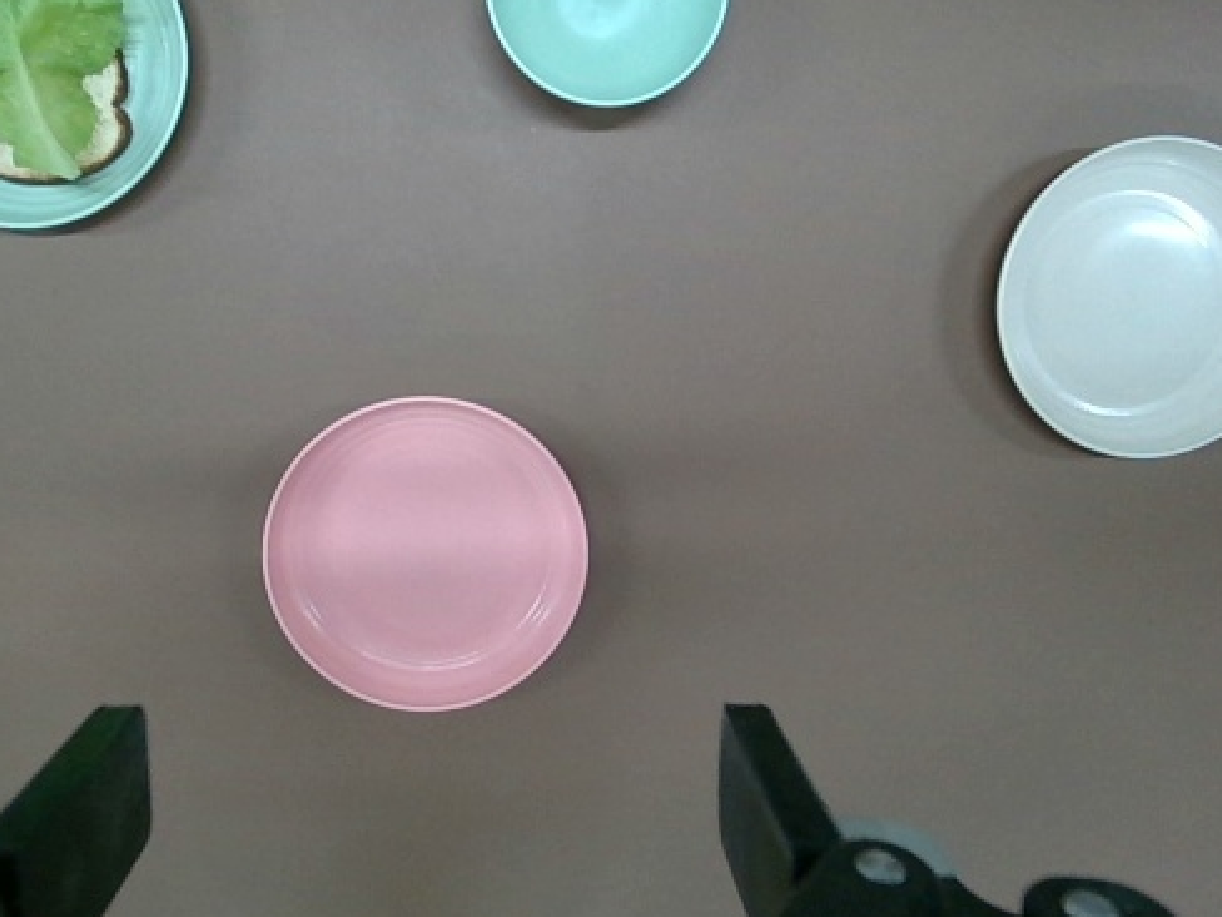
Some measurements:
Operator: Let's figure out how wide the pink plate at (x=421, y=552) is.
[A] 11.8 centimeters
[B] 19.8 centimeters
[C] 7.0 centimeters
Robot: B
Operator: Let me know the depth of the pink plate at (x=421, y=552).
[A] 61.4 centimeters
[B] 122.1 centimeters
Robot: A
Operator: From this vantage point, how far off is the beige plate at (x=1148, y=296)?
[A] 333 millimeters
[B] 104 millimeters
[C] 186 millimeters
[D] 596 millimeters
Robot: D
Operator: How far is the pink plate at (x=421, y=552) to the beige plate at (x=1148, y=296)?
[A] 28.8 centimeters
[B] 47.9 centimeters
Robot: B
